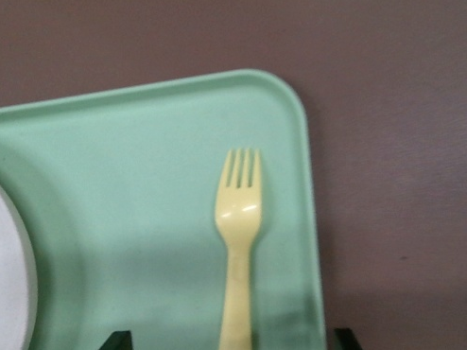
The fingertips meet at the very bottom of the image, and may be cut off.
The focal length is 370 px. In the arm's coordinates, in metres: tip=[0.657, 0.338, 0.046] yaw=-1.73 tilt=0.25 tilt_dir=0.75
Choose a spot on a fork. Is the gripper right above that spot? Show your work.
Fork: pixel (239, 190)
Spot straight below the gripper: (248, 318)
Offset right in the picture: about -0.004 m
Offset up in the picture: about 0.068 m
Picture right, in the arm's axes = (cos(yaw), sin(yaw)) = (cos(-1.73), sin(-1.73)) = (-0.159, -0.987)
Picture up, in the arm's axes = (-sin(yaw), cos(yaw)) = (0.987, -0.159)
Move = offset right * picture right + offset up * picture up = -0.004 * (-0.159, -0.987) + 0.068 * (0.987, -0.159) = (0.068, -0.007) m
Target = tip + move = (0.657, 0.338) + (0.068, -0.007) = (0.725, 0.331) m
Distance to move = sqrt(0.068^2 + (-0.007)^2) = 0.068 m
Lined up (within 0.02 m)? 0.068 >= 0.02, so no
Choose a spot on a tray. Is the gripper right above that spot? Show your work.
Tray: pixel (109, 174)
Spot straight below the gripper: (248, 318)
Offset right in the picture: about -0.086 m
Offset up in the picture: about 0.081 m
Picture right, in the arm's axes = (cos(yaw), sin(yaw)) = (cos(-1.73), sin(-1.73)) = (-0.159, -0.987)
Picture up, in the arm's axes = (-sin(yaw), cos(yaw)) = (0.987, -0.159)
Move = offset right * picture right + offset up * picture up = -0.086 * (-0.159, -0.987) + 0.081 * (0.987, -0.159) = (0.094, 0.072) m
Target = tip + move = (0.657, 0.338) + (0.094, 0.072) = (0.751, 0.410) m
Distance to move = sqrt(0.094^2 + 0.072^2) = 0.118 m
Lined up (within 0.02 m)? 0.118 >= 0.02, so no
